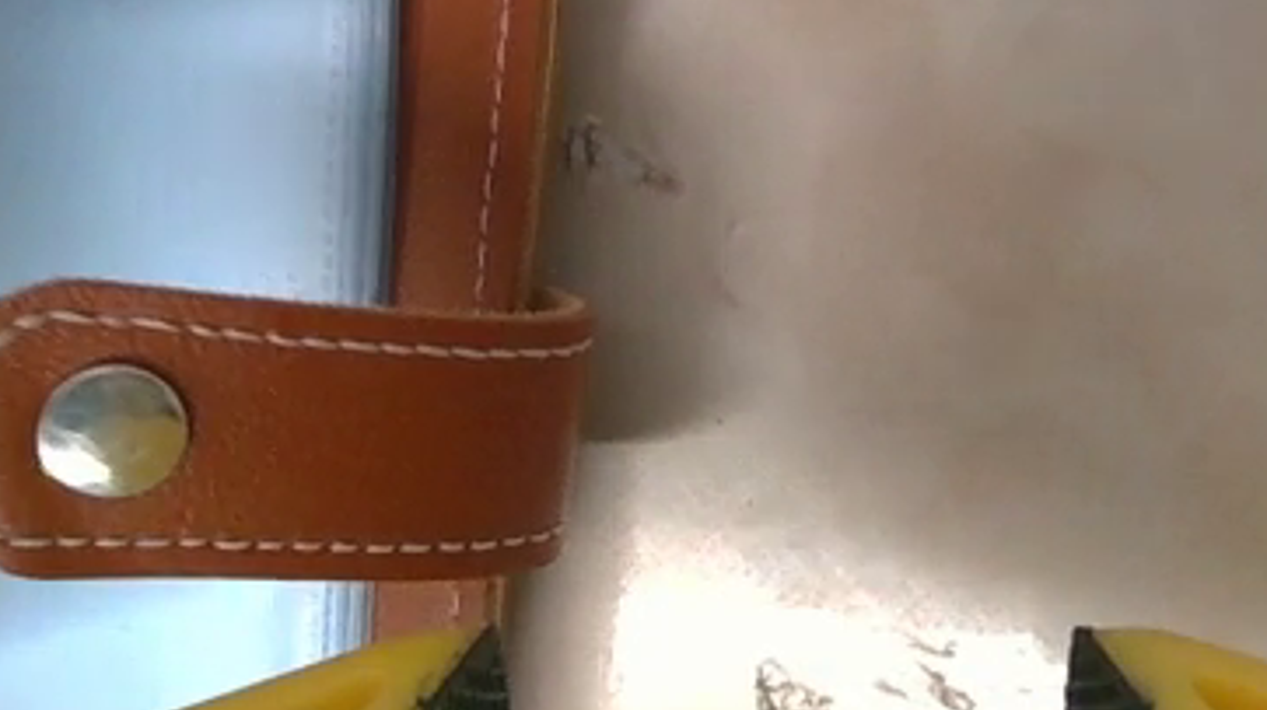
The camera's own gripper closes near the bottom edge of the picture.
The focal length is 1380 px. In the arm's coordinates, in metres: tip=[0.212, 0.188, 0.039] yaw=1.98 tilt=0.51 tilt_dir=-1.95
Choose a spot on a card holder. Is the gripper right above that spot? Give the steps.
Card holder: at (152, 131)
Going straight down, the gripper lands at: (921, 537)
Gap right in the picture ≈ -0.071 m
Gap up in the picture ≈ 0.036 m
Picture right, in the arm's axes = (cos(yaw), sin(yaw)) = (cos(1.98), sin(1.98)) = (-0.398, 0.917)
Picture up, in the arm's axes = (-sin(yaw), cos(yaw)) = (-0.917, -0.398)
Move = gap right × picture right + gap up × picture up = -0.071 × (-0.398, 0.917) + 0.036 × (-0.917, -0.398) = (-0.005, -0.079) m
New position = tip + move = (0.212, 0.188) + (-0.005, -0.079) = (0.207, 0.109) m
Length of the move = √((-0.005)² + (-0.079)²) = 0.079 m
Lined up (within 0.02 m)? 0.079 ≥ 0.02, so no
